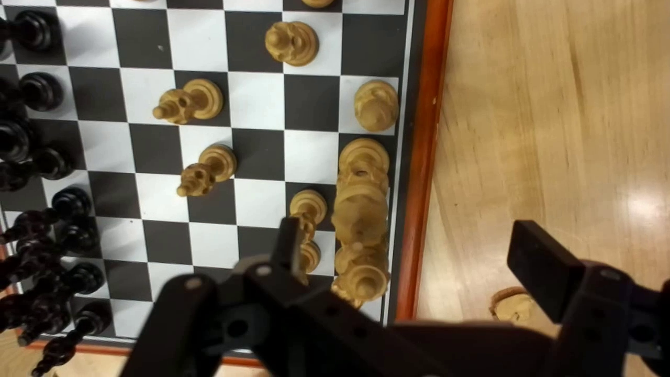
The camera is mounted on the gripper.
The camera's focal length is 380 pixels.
> Can you tell how far the spot at pixel [274, 274] is from the camera, in inches? Digits only.
4
> distance camera the spot at pixel [645, 176]
Report lengths in inches. Digits only.
11
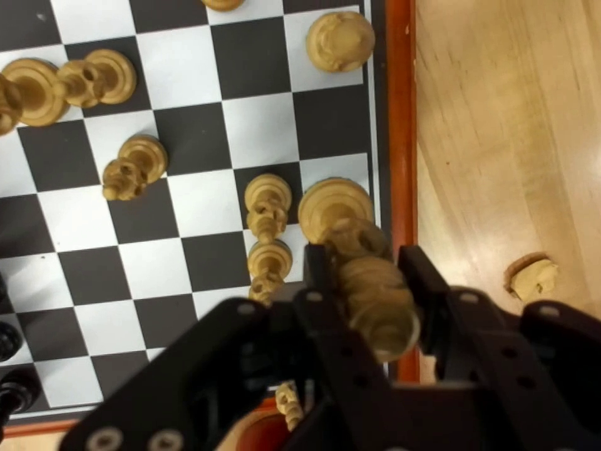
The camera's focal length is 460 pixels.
> Can you tell how far the small light fragment at [533, 276] is from the camera, in inches? Digits only.
13
> distance camera the chessboard at [401, 125]
Report lengths in inches. Digits only.
11
